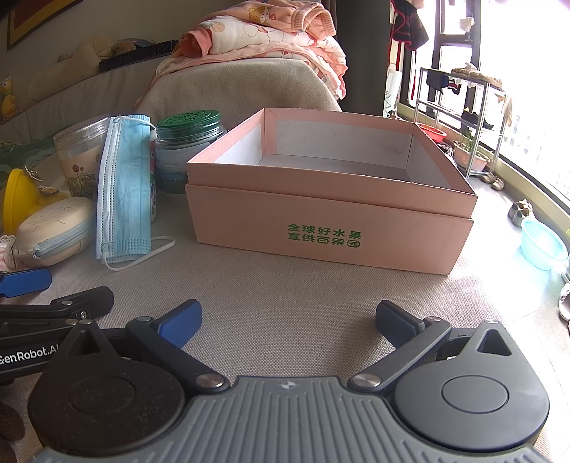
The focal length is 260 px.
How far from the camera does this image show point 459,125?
203.7cm

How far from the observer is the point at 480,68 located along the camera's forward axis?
1551 mm

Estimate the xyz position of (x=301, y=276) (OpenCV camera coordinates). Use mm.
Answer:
(10, 25, 178)

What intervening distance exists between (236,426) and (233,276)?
139 millimetres

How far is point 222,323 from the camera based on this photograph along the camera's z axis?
0.148 meters

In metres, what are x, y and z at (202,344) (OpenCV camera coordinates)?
(-0.048, 0.060, 0.136)

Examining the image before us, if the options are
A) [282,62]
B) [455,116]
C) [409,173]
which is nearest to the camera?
[409,173]

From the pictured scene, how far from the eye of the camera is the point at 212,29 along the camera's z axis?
298 mm

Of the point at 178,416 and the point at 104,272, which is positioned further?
the point at 104,272

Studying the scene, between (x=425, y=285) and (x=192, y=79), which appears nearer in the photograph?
(x=425, y=285)

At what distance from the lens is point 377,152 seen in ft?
1.037

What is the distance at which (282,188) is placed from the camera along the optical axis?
0.528 feet

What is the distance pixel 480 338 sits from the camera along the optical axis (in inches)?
2.54

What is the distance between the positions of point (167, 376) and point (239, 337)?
0.090m

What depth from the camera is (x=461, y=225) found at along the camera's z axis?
14.8 centimetres

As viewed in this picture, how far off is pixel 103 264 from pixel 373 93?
1014 mm

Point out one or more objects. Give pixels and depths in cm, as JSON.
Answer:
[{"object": "pink box", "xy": [331, 221], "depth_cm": 16.8}]

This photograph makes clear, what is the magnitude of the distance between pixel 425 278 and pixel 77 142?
34.0 centimetres
